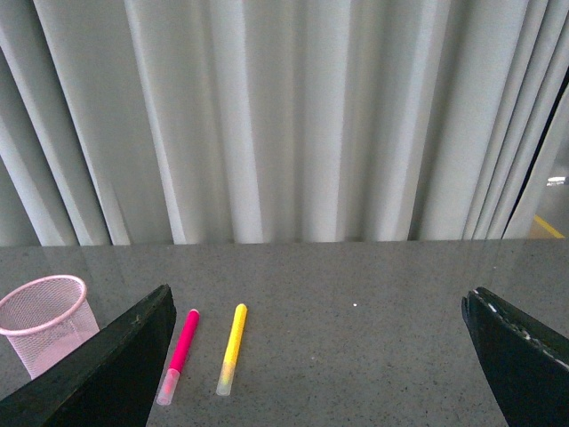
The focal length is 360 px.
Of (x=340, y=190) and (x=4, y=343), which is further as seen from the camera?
(x=340, y=190)

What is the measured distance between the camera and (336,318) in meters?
0.491

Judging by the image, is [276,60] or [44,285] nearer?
[44,285]

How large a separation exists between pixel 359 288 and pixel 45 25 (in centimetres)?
57.1

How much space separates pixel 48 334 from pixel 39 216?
1.210 ft

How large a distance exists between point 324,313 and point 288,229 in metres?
0.253

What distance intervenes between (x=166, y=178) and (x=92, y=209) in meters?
0.166

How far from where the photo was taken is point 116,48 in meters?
0.534

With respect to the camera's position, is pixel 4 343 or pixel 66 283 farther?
pixel 4 343

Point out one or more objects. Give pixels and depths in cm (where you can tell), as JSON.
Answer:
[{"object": "pink pen", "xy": [179, 353], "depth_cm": 42.9}, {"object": "cup", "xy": [45, 323]}]

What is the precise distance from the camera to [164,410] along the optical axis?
0.375 m

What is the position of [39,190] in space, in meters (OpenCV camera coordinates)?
(-0.420, -0.046, 0.600)

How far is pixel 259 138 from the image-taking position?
22.47 inches

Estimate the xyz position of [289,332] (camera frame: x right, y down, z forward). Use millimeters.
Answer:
(6, 151, 469)

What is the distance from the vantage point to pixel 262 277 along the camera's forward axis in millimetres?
578

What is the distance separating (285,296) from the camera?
20.97 inches

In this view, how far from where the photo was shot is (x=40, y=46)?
49.8cm

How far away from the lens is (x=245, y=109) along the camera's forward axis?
539 mm
